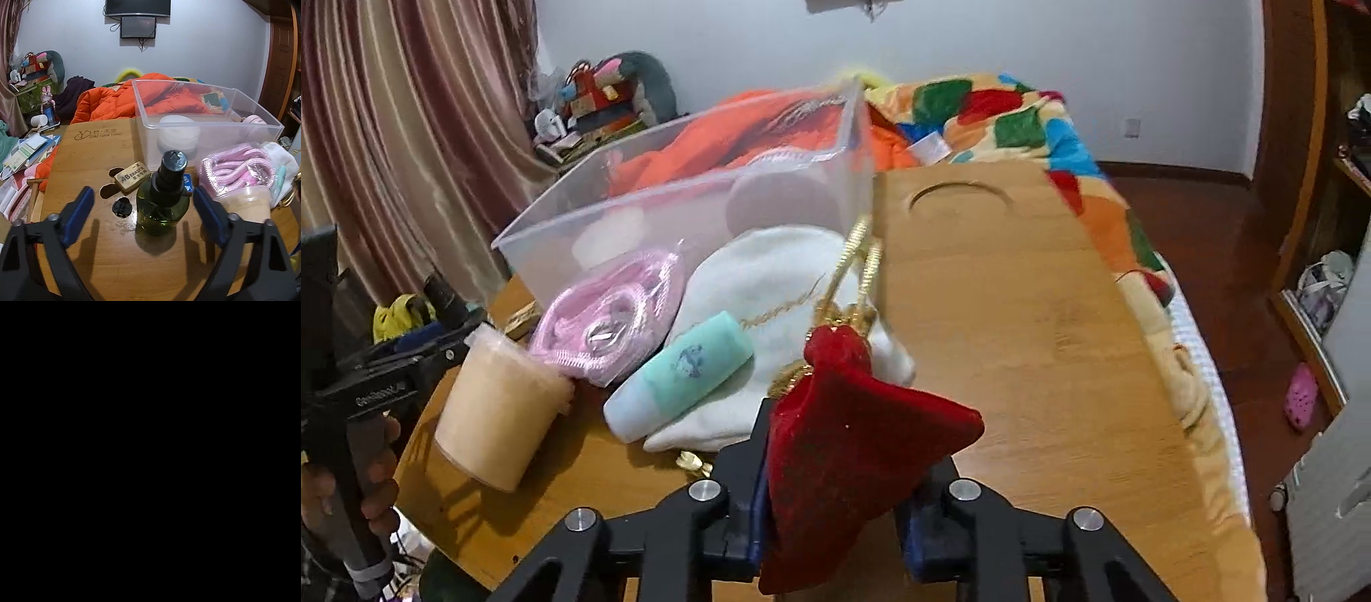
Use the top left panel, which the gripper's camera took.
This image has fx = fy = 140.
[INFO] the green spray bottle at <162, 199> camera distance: 8.3 cm
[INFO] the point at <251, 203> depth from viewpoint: 8.5 cm
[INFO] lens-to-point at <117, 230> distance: 12.5 cm
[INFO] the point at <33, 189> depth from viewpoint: 26.9 cm
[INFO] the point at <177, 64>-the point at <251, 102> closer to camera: the point at <251, 102>
